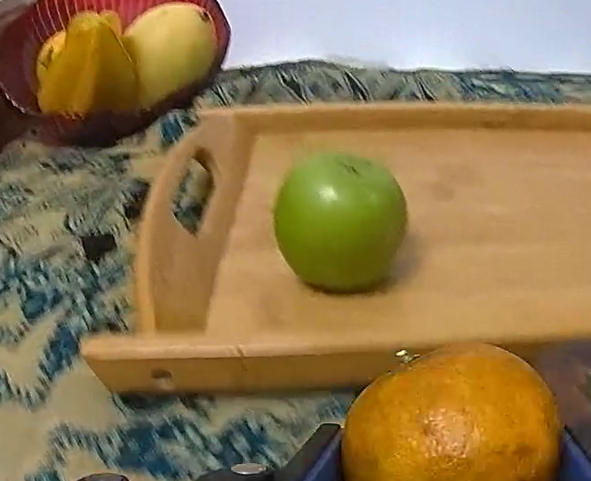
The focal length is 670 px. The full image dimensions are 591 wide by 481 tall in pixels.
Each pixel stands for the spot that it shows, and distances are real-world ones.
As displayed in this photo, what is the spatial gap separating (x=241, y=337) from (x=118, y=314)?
0.093 meters

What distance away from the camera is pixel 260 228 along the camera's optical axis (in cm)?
35.8

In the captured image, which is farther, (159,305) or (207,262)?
(207,262)

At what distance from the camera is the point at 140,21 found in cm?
53.4

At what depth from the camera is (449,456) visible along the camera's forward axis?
124 millimetres

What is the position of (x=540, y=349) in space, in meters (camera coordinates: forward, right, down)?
(0.238, 0.093, 0.042)

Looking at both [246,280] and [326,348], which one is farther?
[246,280]

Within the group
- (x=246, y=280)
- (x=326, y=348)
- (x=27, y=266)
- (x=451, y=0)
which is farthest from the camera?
(x=451, y=0)

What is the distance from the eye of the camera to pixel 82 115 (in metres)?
0.523

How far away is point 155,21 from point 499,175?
31.3 cm

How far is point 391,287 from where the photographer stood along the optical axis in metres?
0.305

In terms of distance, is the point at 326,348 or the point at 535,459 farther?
the point at 326,348

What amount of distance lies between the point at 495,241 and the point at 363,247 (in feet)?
0.295

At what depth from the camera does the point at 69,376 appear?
28.4 cm

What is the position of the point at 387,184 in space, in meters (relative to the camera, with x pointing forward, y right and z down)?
(0.289, 0.040, -0.025)

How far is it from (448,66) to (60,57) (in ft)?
1.550

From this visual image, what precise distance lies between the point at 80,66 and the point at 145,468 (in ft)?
1.167

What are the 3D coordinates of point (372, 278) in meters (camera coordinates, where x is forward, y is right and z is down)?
(0.291, 0.034, 0.017)

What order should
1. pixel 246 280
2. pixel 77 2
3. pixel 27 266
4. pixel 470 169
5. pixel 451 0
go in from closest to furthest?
1. pixel 246 280
2. pixel 27 266
3. pixel 470 169
4. pixel 77 2
5. pixel 451 0

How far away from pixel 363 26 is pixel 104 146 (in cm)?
37.2

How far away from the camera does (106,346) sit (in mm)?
254

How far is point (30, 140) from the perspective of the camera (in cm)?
59.5

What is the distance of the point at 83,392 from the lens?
27.5 centimetres
